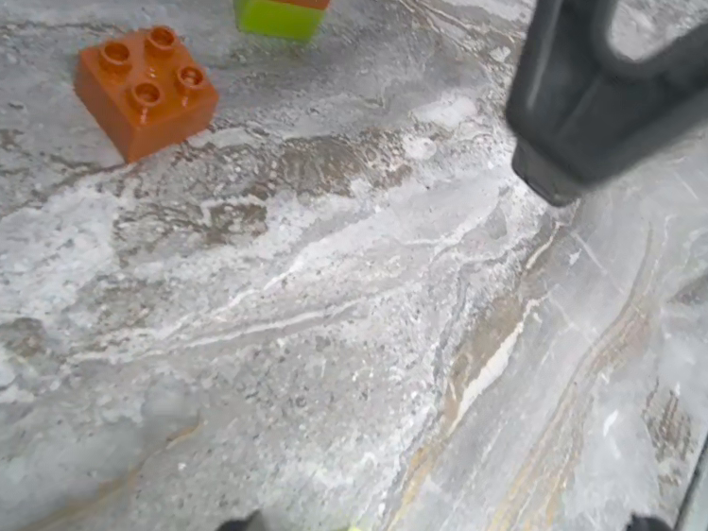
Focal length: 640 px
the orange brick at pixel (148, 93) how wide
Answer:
about 34 mm
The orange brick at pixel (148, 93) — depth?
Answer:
about 200 mm
